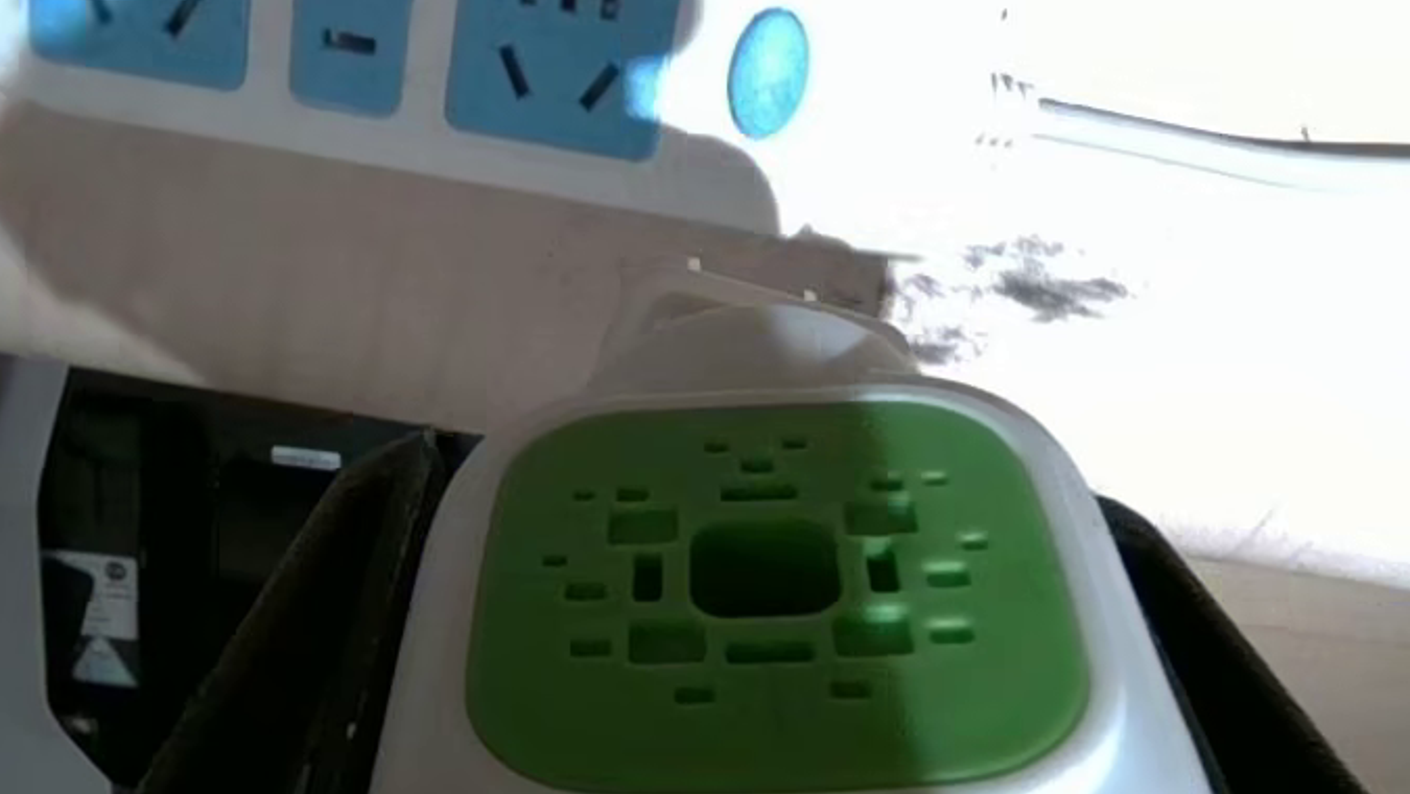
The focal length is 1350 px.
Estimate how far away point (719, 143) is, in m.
0.217
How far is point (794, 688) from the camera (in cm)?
7.5
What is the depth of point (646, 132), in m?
0.217
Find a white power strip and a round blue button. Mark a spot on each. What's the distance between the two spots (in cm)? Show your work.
White power strip: at (865, 172), depth ≈ 22.0 cm
Round blue button: at (773, 42), depth ≈ 21.0 cm
Offset in the image plane ≈ 2.4 cm
Depth offset = 22.0 − 21.0 = 1.0 cm
Distance = √(offset in the image plane² + depth offset²) = √(2.4² + 1.0²) = 2.6 cm
